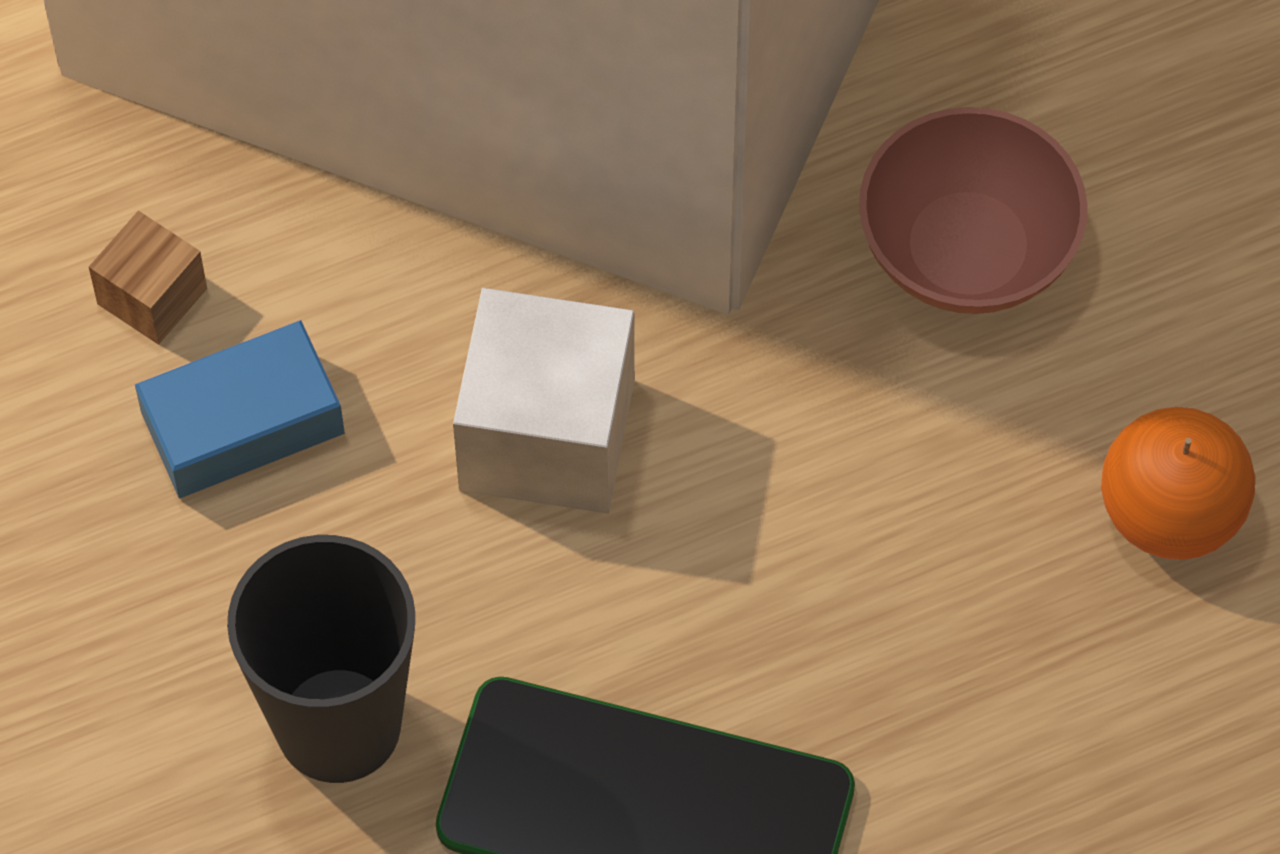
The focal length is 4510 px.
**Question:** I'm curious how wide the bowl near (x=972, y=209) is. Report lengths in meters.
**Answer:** The physical width of the bowl near (x=972, y=209) comes out to 0.09 meters.

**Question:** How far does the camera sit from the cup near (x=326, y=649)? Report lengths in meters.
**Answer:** In camera coordinates, the cup near (x=326, y=649) has a depth of 1.78 meters.

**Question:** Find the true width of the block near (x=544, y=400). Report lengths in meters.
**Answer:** The width of the block near (x=544, y=400) is 0.07 meters.

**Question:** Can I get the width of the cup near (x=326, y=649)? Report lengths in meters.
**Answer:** The real-world width of the cup near (x=326, y=649) is close to 0.07 meters.

